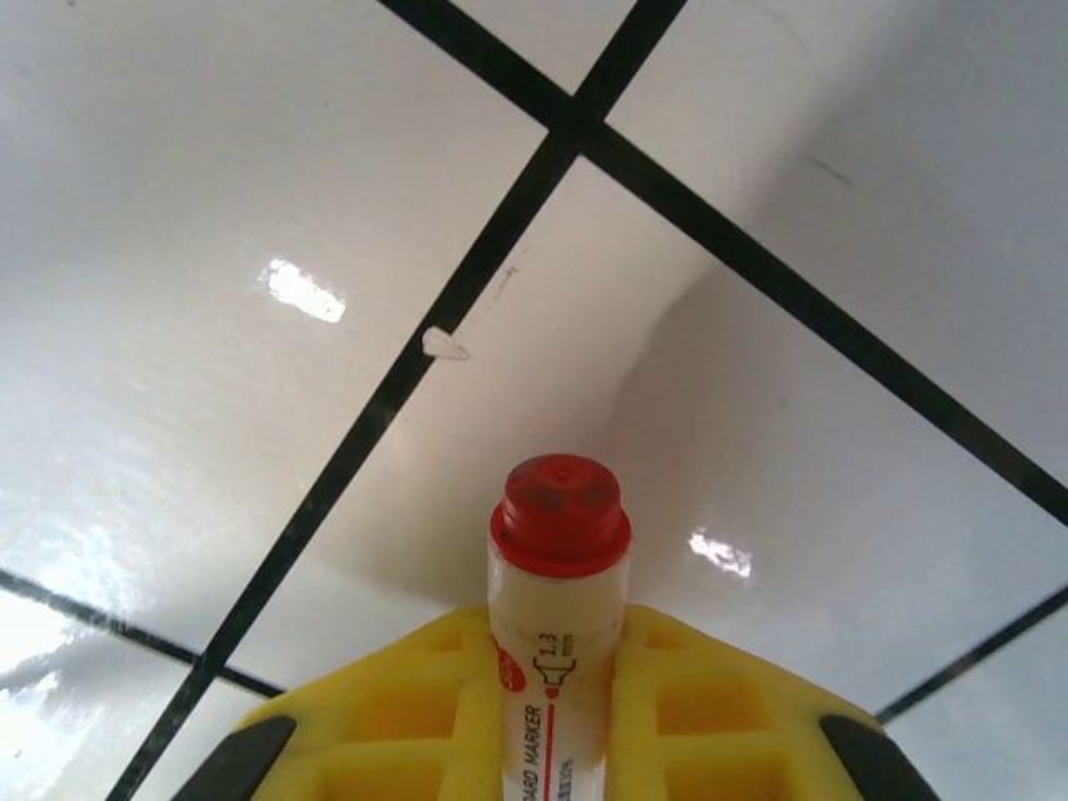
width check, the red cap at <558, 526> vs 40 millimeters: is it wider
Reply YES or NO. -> NO
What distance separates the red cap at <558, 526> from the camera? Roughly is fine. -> 7 centimeters
